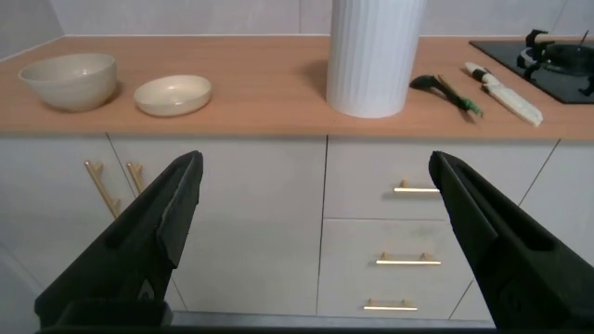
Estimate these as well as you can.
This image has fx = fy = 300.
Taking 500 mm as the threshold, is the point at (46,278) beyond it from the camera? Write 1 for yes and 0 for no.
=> 1
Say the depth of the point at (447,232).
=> about 639 mm
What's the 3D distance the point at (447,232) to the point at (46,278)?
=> about 1050 mm
